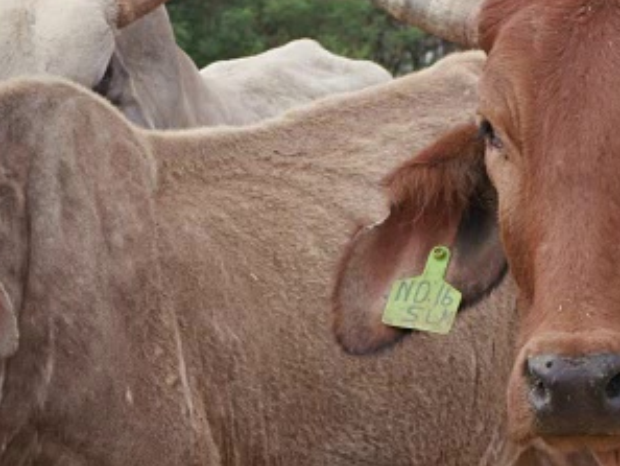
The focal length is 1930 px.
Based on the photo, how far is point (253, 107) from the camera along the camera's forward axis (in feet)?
33.0

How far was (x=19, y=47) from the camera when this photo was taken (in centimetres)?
787

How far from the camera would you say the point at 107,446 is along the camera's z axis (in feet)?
16.4

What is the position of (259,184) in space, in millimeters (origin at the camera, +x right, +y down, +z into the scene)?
(-153, -147, 5931)

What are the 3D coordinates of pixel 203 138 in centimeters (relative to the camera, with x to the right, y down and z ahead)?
(-32, -29, 590)

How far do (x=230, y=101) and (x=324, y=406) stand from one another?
438cm

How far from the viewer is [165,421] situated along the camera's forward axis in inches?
202

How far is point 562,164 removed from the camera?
144 inches

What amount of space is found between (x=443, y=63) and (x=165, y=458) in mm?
2229

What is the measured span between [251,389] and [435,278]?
48.5 inches

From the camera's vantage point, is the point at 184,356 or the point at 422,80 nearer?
the point at 184,356

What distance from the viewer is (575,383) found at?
3379mm

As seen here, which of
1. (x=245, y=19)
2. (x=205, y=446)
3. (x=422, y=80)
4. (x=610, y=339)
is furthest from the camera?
(x=245, y=19)

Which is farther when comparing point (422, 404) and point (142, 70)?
point (142, 70)

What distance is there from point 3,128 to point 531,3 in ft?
6.02

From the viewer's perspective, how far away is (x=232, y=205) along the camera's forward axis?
18.9 ft

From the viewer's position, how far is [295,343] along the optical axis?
5637 millimetres

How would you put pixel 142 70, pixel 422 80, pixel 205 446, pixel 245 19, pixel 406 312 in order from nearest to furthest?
pixel 406 312
pixel 205 446
pixel 422 80
pixel 142 70
pixel 245 19

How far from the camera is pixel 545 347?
3431 millimetres

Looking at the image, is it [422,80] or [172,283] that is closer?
[172,283]

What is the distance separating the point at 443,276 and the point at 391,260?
0.71ft

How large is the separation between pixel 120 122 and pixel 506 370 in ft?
4.92

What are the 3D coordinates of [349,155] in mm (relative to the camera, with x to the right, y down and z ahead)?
(127, -248, 6251)
